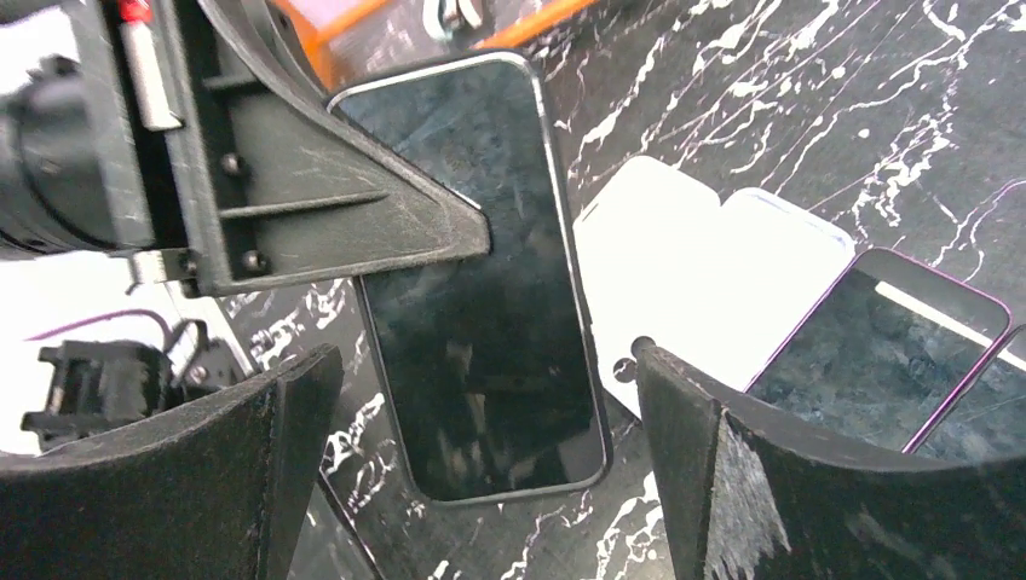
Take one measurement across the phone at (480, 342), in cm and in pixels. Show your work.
True size ≈ 14.6 cm
Edge pixels: (431, 65), (508, 498)
Apparent size = √((508 - 431)² + (498 - 65)²) = 440 px
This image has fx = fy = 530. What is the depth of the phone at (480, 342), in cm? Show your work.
Distance from the camera = focal length · true size / apparent size = 530 · 14.6 / 440 = 17.6 cm
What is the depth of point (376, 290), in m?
0.175
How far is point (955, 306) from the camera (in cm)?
25.6
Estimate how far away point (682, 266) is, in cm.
32.6
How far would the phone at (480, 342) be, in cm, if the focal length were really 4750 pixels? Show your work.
Distance from the camera = focal length · true size / apparent size = 4750 · 14.6 / 440 = 157.6 cm
